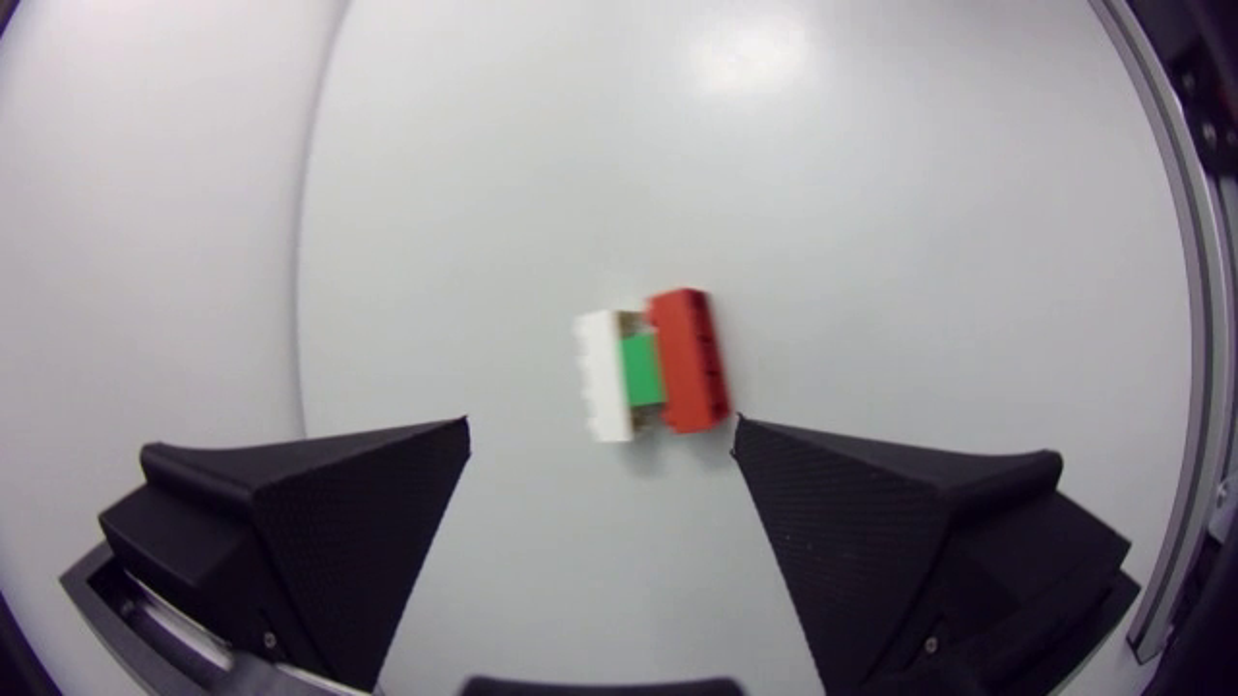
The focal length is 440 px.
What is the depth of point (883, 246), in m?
0.168
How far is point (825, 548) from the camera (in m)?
0.067
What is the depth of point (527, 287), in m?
0.278
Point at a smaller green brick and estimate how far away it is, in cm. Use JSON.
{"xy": [643, 370], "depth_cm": 19.9}
